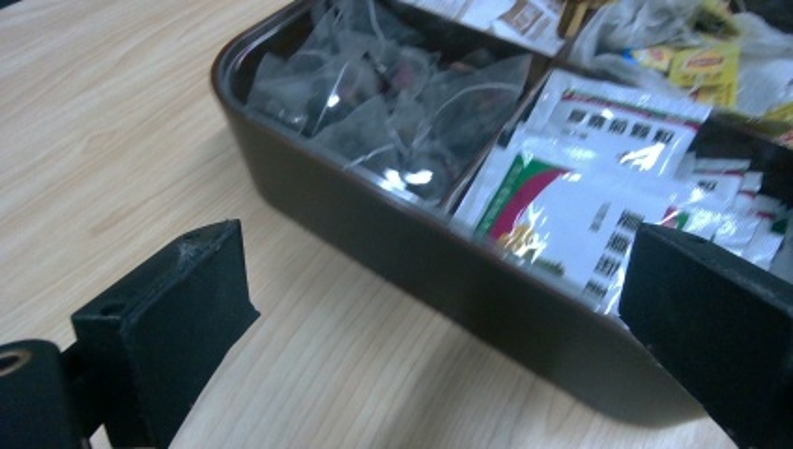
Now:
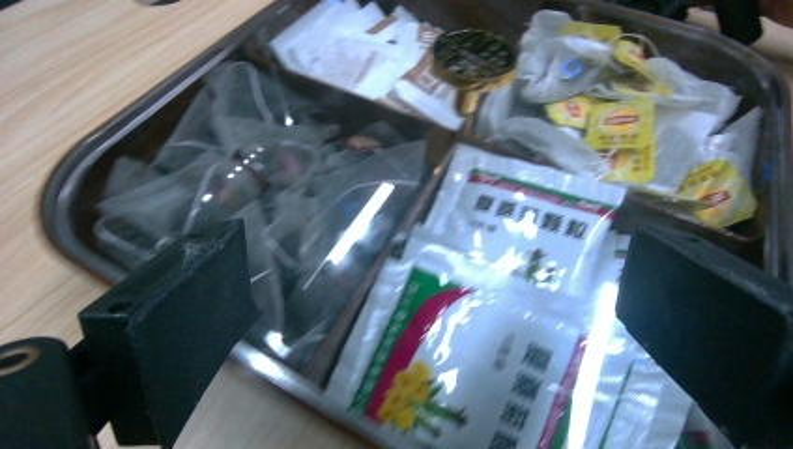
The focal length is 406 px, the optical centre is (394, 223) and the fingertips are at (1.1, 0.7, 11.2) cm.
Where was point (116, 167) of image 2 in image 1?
[263, 60]
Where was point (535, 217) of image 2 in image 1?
[625, 126]
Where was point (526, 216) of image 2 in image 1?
[617, 125]
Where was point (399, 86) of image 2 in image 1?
[497, 25]
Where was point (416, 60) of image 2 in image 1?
[509, 7]
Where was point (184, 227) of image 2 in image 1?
[321, 112]
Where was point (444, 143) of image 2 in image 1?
[541, 66]
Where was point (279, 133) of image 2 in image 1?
[394, 50]
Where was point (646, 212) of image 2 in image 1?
[728, 132]
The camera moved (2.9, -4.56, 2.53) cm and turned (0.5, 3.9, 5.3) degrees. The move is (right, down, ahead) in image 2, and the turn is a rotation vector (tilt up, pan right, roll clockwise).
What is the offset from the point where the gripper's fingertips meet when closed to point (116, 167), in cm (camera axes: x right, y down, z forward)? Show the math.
Same point in image 1: (263, 60)
Lens distortion: small
Corrected for the turn = (263, 60) rotated by (-0.5, -3.9, -5.3) degrees = (217, 74)
Shift in x = 217 - 116 = 101 px
Pixels from centre = 217 - 394 = -177 px
Depth = (focal length * move right - pixels from centre * move ahead) / shift = (406 * 2.9 - (-177) * 2.53) / 101 = (1177.4 - (-447.81)) / 101 = 1625.21 / 101 = 16.1 cm
Right of the camera = (x - centre x) * depth / focal length = (116 - 394) * 16.1 / 406 = -11.0 cm
Down from the camera = (y - centre y) * depth / focal length = (167 - 223) * 16.1 / 406 = -2.2 cm
From the fingertips = (right, down, depth) - fingertips = (-11.0, -2.2, 16.1) - (1.1, 0.7, 11.2) = (-12.1, -2.9, 4.9) cm
Would the fingertips close on that exact spot? no
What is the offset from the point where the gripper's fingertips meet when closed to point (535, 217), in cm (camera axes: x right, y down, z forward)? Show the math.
Same point in image 1: (625, 126)
Lens distortion: small
Corrected for the turn = (625, 126) rotated by (-0.5, -3.9, -5.3) degrees = (580, 114)
Shift in y = 114 - 217 = -103 px
Pixels from centre = 114 - 223 = -109 px
Depth = (focal length * move down - pixels from centre * move ahead) / shift = (406 * (-4.56) - (-109) * 2.53) / (-103) = (-1851.36 - (-275.77)) / (-103) = -1575.59 / (-103) = 15.3 cm
Right of the camera = (x - centre x) * depth / focal length = (535 - 394) * 15.3 / 406 = 5.3 cm
Down from the camera = (y - centre y) * depth / focal length = (217 - 223) * 15.3 / 406 = -0.2 cm
From the fingertips = (right, down, depth) - fingertips = (5.3, -0.2, 15.3) - (1.1, 0.7, 11.2) = (4.2, -0.9, 4.1) cm
Would the fingertips close on that exact spot? no
